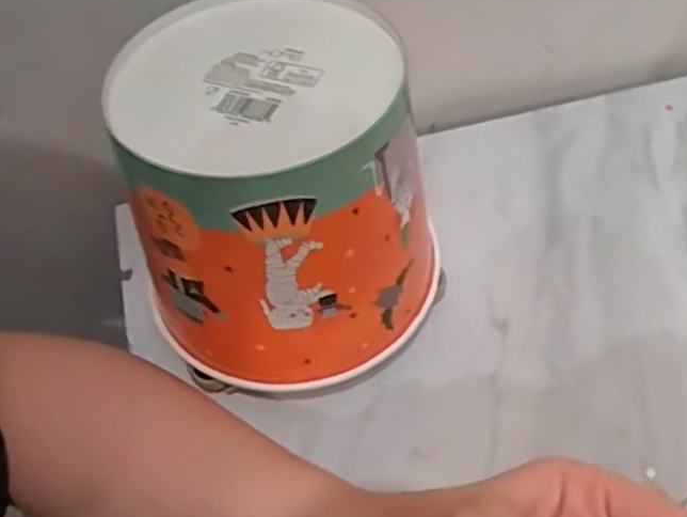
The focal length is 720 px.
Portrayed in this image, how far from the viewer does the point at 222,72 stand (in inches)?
12.84

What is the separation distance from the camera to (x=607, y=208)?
43.1 cm

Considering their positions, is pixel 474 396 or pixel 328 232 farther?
pixel 474 396

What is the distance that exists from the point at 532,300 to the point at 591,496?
17.3 centimetres

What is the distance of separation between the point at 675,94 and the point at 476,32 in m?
0.150

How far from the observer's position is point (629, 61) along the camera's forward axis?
47.0cm

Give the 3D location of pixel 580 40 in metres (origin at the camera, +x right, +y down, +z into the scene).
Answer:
(0.149, -0.137, 0.445)

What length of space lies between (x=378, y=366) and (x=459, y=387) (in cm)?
4.6

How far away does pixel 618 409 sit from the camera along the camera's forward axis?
372 mm

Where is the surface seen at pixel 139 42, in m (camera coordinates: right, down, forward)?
(-0.097, -0.103, 0.339)

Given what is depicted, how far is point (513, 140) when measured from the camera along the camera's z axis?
0.457 m

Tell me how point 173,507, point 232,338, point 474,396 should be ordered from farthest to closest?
point 474,396 > point 232,338 > point 173,507

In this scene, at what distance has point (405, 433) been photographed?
0.377m

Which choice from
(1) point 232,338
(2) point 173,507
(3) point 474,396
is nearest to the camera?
(2) point 173,507

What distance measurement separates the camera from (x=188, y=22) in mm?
344

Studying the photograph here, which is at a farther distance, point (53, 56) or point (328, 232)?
point (53, 56)

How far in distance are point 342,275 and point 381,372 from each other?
90 millimetres

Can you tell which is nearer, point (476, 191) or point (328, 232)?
point (328, 232)

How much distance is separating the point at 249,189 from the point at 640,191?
271 millimetres

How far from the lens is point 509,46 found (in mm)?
445

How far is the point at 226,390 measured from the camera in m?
0.384

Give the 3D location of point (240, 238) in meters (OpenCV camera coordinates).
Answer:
(-0.042, -0.008, 0.292)

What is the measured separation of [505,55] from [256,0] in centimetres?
17.4
